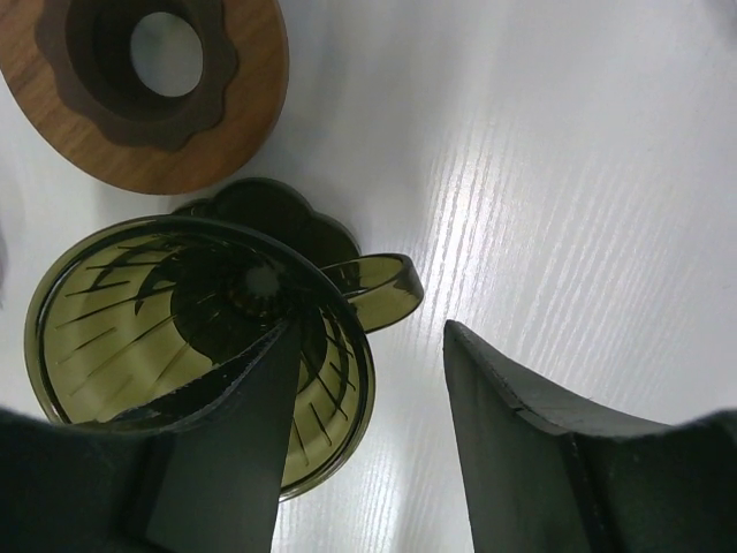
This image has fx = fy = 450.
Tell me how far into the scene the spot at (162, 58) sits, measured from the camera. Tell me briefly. That's 17 cm.
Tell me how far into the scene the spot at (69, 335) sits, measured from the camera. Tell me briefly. That's 14 cm.
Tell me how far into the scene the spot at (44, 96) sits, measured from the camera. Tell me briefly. That's 16 cm.
